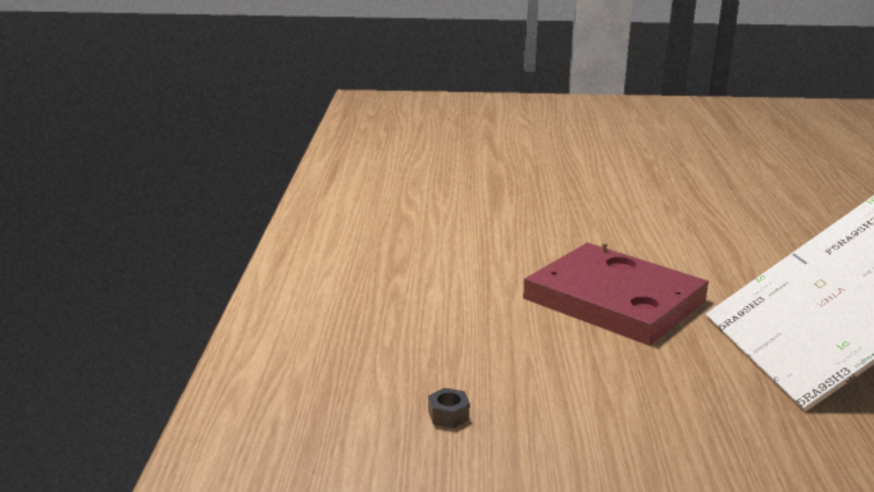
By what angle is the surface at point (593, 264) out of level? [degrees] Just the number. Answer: 0
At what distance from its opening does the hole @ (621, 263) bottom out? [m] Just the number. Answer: 0.006
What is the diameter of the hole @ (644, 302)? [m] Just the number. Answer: 0.023
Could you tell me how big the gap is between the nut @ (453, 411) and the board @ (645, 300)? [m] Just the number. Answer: 0.159
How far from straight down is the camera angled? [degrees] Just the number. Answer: 66
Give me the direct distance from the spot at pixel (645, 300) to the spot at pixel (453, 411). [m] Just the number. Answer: 0.221
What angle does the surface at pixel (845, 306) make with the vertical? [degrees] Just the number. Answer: 56
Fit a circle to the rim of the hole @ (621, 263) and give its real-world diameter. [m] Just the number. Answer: 0.027
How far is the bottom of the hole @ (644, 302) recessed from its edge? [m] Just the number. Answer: 0.007
